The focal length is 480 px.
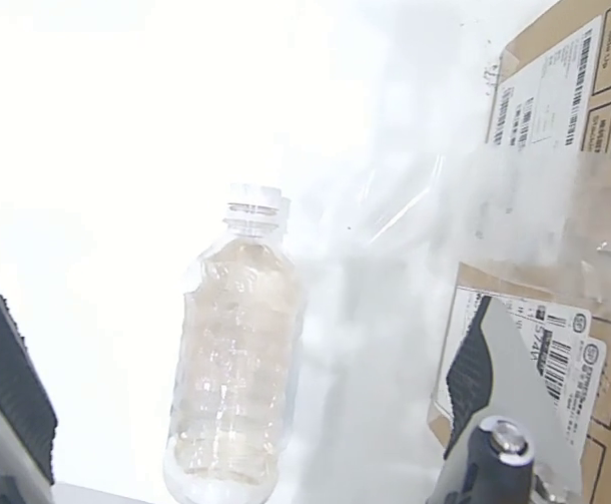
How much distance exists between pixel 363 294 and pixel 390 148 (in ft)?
0.269

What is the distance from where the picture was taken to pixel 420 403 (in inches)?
11.43

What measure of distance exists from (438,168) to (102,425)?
9.85 inches

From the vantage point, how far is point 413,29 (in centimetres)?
26.6

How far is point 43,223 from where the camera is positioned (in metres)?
0.263

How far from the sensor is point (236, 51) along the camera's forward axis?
10.25 inches

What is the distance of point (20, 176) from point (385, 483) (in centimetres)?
28.6

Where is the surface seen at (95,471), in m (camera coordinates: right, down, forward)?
(-0.132, 0.140, 0.280)

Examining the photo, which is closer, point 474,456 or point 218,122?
point 474,456

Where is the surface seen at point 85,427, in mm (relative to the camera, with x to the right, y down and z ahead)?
(-137, 110, 277)

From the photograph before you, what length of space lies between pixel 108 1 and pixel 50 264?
0.151m

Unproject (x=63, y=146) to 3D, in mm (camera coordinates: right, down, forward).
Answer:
(-138, -61, 259)

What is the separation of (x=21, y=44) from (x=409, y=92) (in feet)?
0.710

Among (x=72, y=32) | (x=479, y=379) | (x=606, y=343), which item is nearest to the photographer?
(x=479, y=379)

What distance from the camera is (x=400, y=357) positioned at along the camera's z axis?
0.287 metres

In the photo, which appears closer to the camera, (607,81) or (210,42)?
(607,81)

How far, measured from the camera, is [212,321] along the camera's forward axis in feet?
0.788

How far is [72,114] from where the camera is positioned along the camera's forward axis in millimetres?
257

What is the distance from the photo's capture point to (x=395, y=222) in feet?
0.911

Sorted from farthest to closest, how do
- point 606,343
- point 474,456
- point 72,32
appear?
point 72,32
point 606,343
point 474,456

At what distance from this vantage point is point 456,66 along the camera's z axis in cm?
27.0

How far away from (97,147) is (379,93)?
15.9cm

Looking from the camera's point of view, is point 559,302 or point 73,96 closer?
point 559,302
